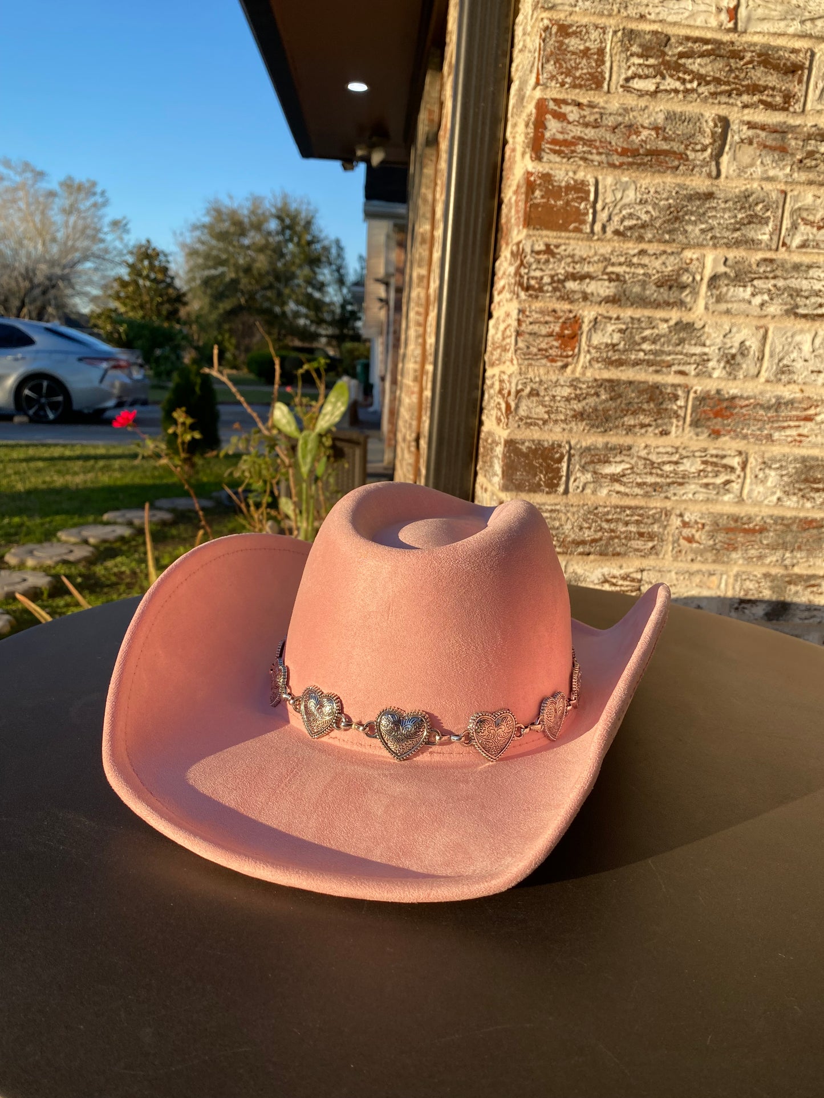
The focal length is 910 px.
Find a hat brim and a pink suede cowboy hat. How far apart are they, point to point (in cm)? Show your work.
Hat brim: pixel (336, 780), depth ≈ 50.4 cm
Pink suede cowboy hat: pixel (372, 699), depth ≈ 52.4 cm
Difference across the image ≈ 4.5 cm
Depth difference = 52.4 - 50.4 = 2.0 cm
Distance = sqrt(difference across the image^2 + depth difference^2) = sqrt(4.5^2 + 2.0^2) = 4.9 cm
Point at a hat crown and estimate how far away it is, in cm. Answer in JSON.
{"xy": [431, 606], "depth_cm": 51.8}
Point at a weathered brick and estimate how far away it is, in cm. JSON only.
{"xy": [711, 69], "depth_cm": 92.4}
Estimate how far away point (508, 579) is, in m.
0.533
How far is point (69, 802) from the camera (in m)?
0.524
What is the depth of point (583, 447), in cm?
101.9
